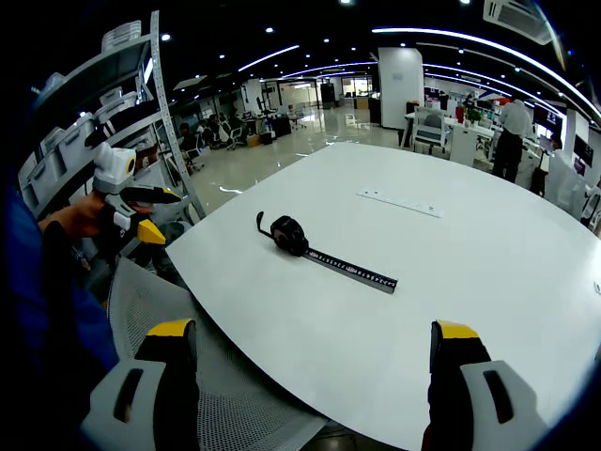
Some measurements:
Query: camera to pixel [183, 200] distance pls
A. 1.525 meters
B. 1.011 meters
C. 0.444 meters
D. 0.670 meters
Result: B. 1.011 meters
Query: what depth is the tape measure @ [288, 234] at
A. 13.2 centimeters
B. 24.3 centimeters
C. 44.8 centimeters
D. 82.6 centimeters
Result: C. 44.8 centimeters
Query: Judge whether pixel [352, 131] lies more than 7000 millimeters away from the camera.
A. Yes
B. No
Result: B. No
